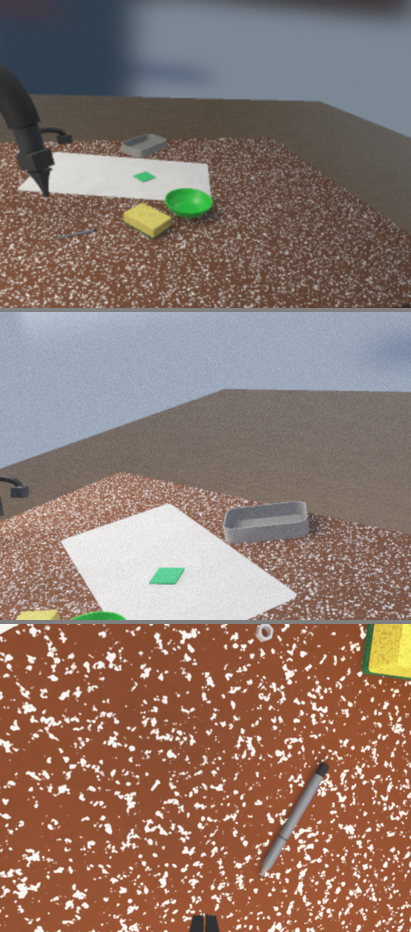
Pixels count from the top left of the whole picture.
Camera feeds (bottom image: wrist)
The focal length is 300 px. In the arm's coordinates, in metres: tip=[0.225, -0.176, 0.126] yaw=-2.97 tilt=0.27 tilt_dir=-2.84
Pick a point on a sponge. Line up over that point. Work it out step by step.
Sponge: at (408, 637)
Where the gripper would land: (173, 846)
Error right in the image ≈ 0.145 m
Error up in the image ≈ 0.142 m
Image right, in the arm's axes = (cos(yaw), sin(yaw)) = (cos(-2.97), sin(-2.97)) = (-0.985, -0.171)
Image up, in the arm's axes = (-sin(yaw), cos(yaw)) = (0.171, -0.985)
Move = error right × image right + error up × image up = 0.145 × (-0.985, -0.171) + 0.142 × (0.171, -0.985) = (-0.119, -0.165) m
New position = tip + move = (0.225, -0.176) + (-0.119, -0.165) = (0.106, -0.341) m
Length of the move = √((-0.119)² + (-0.165)²) = 0.203 m
Lined up to begin with (within 0.02 m)? 0.203 ≥ 0.02, so no
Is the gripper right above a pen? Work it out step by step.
Pen: at (294, 818)
Where the gripper would land: (173, 846)
Error right in the image ≈ 0.089 m
Error up in the image ≈ 0.016 m
Image right, in the arm's axes = (cos(yaw), sin(yaw)) = (cos(-2.97), sin(-2.97)) = (-0.985, -0.171)
Image up, in the arm's axes = (-sin(yaw), cos(yaw)) = (0.171, -0.985)
Move = error right × image right + error up × image up = 0.089 × (-0.985, -0.171) + 0.016 × (0.171, -0.985) = (-0.085, -0.031) m
New position = tip + move = (0.225, -0.176) + (-0.085, -0.031) = (0.140, -0.207) m
Length of the move = √((-0.085)² + (-0.031)²) = 0.090 m
Lined up (within 0.02 m)? 0.090 ≥ 0.02, so no
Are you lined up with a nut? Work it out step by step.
Nut: at (268, 630)
Where the gripper would land: (173, 846)
Error right in the image ≈ 0.062 m
Error up in the image ≈ 0.147 m
Image right, in the arm's axes = (cos(yaw), sin(yaw)) = (cos(-2.97), sin(-2.97)) = (-0.985, -0.171)
Image up, in the arm's axes = (-sin(yaw), cos(yaw)) = (0.171, -0.985)
Move = error right × image right + error up × image up = 0.062 × (-0.985, -0.171) + 0.147 × (0.171, -0.985) = (-0.036, -0.155) m
New position = tip + move = (0.225, -0.176) + (-0.036, -0.155) = (0.189, -0.331) m
Length of the move = √((-0.036)² + (-0.155)²) = 0.159 m
Lined up (within 0.02 m)? 0.159 ≥ 0.02, so no
